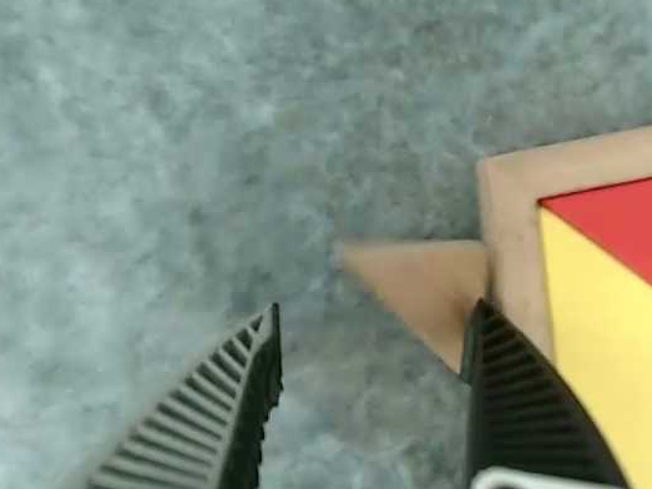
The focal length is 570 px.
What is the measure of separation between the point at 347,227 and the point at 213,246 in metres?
0.03

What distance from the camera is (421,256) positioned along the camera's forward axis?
11.8 centimetres

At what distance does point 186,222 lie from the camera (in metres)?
0.12

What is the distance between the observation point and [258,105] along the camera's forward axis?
0.11 meters

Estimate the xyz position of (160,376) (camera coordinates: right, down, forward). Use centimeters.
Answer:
(-3.7, 2.9, 12.6)

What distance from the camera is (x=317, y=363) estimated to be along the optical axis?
125 millimetres

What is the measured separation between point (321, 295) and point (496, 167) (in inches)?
1.76

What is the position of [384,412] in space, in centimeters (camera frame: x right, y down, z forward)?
(1.3, 3.8, 12.8)

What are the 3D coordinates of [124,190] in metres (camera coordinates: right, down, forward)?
(-0.041, -0.011, 0.117)

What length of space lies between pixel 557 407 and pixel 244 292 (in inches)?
2.54

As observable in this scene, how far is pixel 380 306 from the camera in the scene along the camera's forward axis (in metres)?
0.12

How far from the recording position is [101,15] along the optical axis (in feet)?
0.36

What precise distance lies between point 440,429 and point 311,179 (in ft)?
0.21

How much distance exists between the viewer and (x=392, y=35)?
0.11 metres

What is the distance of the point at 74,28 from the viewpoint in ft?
0.36

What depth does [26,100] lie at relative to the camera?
113 mm

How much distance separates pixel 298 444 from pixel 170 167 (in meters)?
0.07
